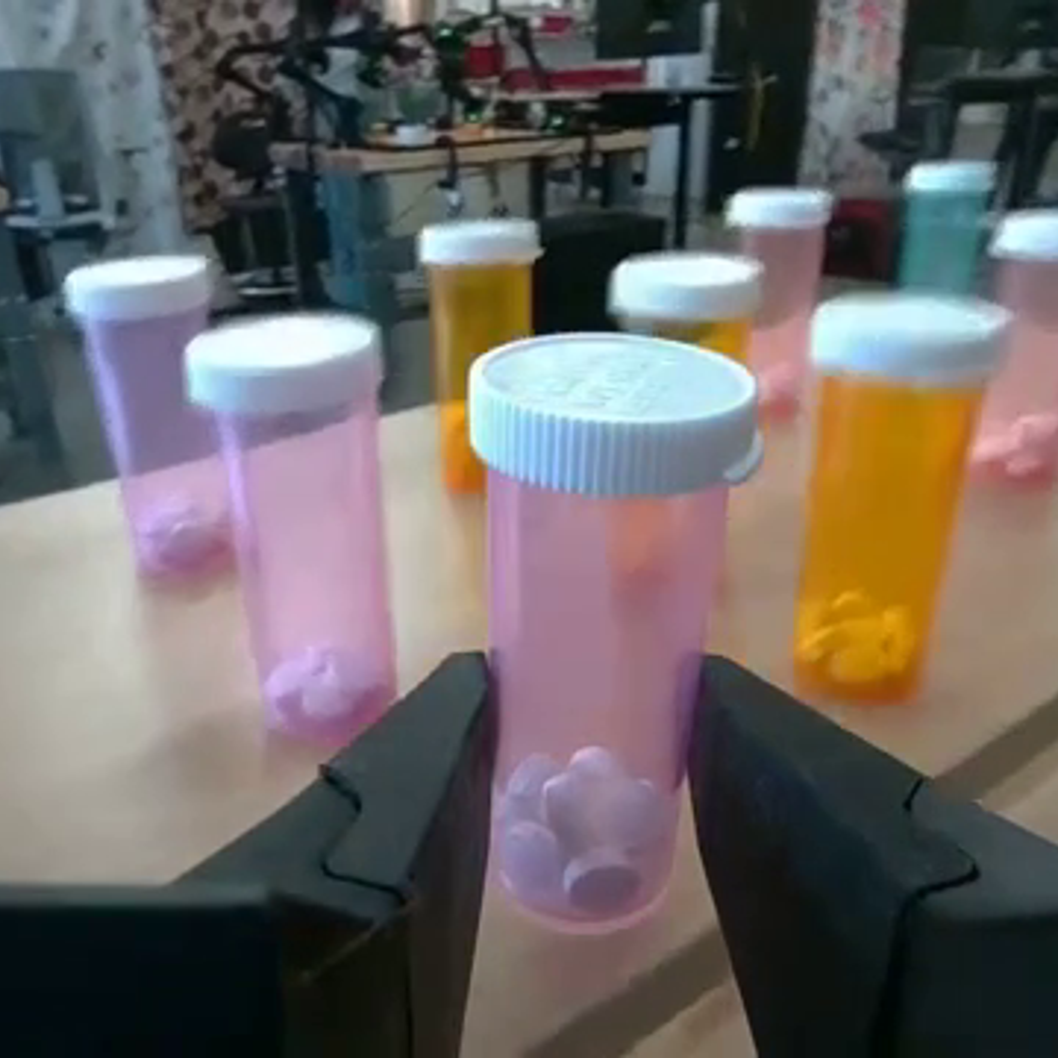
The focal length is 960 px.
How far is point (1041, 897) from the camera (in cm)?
5.8
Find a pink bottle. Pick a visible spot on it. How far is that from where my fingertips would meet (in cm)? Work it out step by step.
Where the fingertips would meet: at (605, 703), depth ≈ 11.0 cm
Pink bottle: at (609, 530), depth ≈ 8.7 cm
Ahead = object depth − fingertip depth = 8.7 − 11.0 = -2.3 cm
Right of the fingertips ≈ -0.2 cm
Down from the fingertips ≈ -2.0 cm
Distance = √(ahead² + right² + down²) = √((-2.3)² + (-0.2)² + (-2.0)²) = 3.1 cm
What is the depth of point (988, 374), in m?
0.13
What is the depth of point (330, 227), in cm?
356.9
